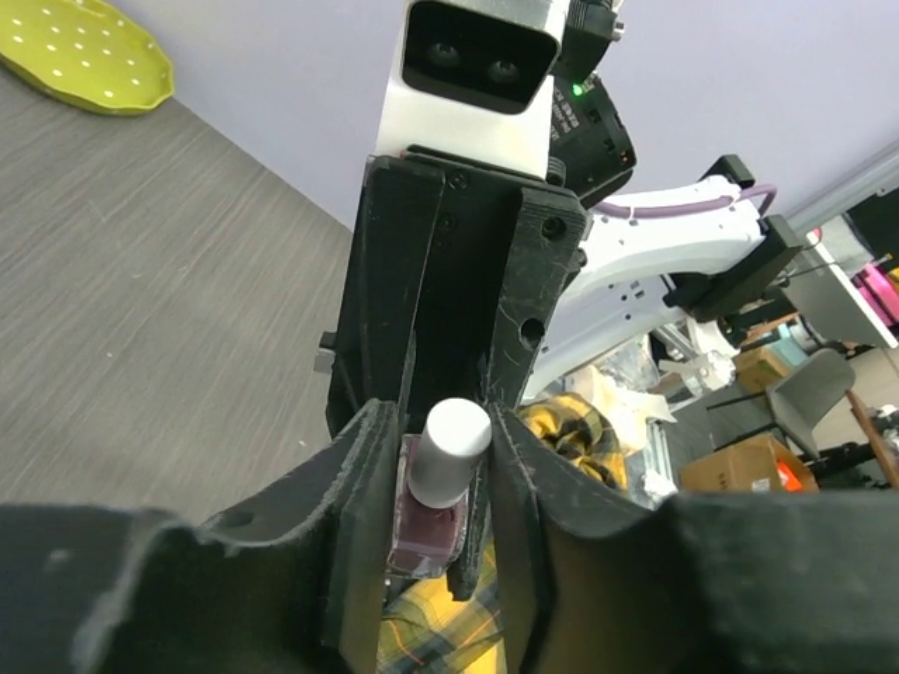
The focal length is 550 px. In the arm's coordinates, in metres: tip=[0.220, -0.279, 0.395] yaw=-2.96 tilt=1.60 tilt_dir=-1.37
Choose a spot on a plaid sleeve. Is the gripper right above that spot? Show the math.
Plaid sleeve: at (431, 632)
Going straight down, the gripper lands at: (104, 662)
Offset right in the image ~ 0.251 m
Offset up in the image ~ 0.048 m
Image right, in the arm's axes = (cos(yaw), sin(yaw)) = (cos(-2.96), sin(-2.96)) = (-0.984, -0.181)
Image up, in the arm's axes = (-sin(yaw), cos(yaw)) = (0.181, -0.984)
Move = offset right * image right + offset up * image up = 0.251 * (-0.984, -0.181) + 0.048 * (0.181, -0.984) = (-0.238, -0.093) m
New position = tip + move = (0.220, -0.279) + (-0.238, -0.093) = (-0.018, -0.372) m
Length of the move = sqrt((-0.238)**2 + (-0.093)**2) = 0.256 m
Lined up (within 0.02 m)? 0.256 >= 0.02, so no
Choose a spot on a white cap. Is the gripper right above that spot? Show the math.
White cap: at (454, 441)
Going straight down, the gripper lands at: (104, 662)
Offset right in the image ~ -0.005 m (as if seen from straight overhead; perspective puts the point's pixel right of the landing spot)
Offset up in the image ~ -0.019 m (as if seen from straight overhead; perspective puts the point's pixel above the landing spot)
Image right, in the arm's axes = (cos(yaw), sin(yaw)) = (cos(-2.96), sin(-2.96)) = (-0.984, -0.181)
Image up, in the arm's axes = (-sin(yaw), cos(yaw)) = (0.181, -0.984)
Move = offset right * image right + offset up * image up = -0.005 * (-0.984, -0.181) + (-0.019) * (0.181, -0.984) = (0.001, 0.020) m
New position = tip + move = (0.220, -0.279) + (0.001, 0.020) = (0.221, -0.259) m
Length of the move = sqrt(0.001**2 + 0.020**2) = 0.02002 m
Lined up (within 0.02 m)? 0.02002 >= 0.02, so no
